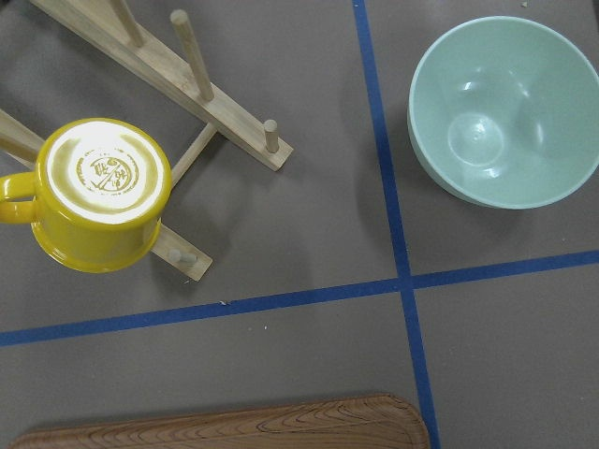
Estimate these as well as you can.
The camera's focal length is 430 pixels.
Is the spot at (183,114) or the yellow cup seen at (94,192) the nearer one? yellow cup seen at (94,192)
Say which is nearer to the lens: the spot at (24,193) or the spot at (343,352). spot at (24,193)
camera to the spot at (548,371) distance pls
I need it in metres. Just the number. 0.318
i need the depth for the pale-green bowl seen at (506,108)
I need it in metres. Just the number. 0.322
